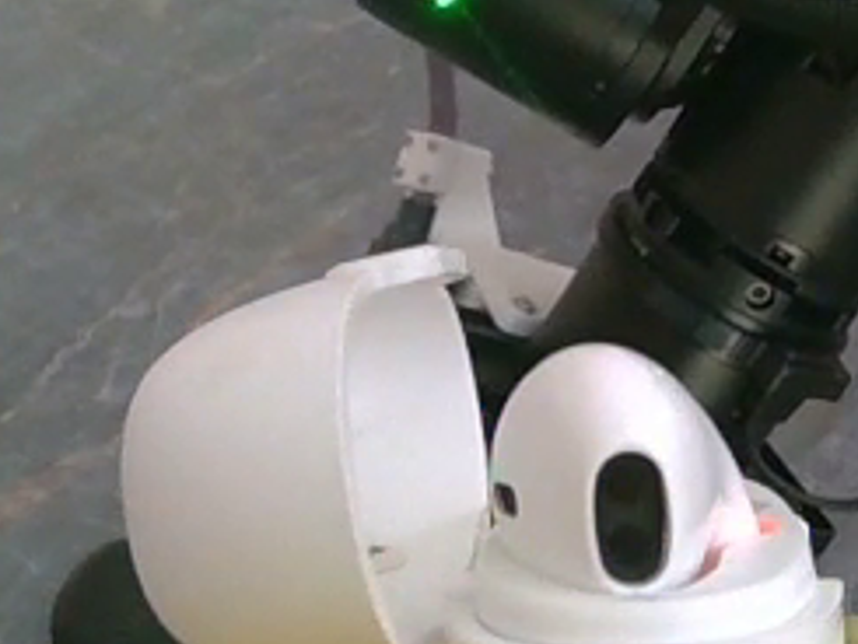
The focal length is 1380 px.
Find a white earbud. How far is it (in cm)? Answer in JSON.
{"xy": [621, 495], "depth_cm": 6.6}
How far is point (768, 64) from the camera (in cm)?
27.5
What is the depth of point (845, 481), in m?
0.450
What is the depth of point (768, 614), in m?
0.065
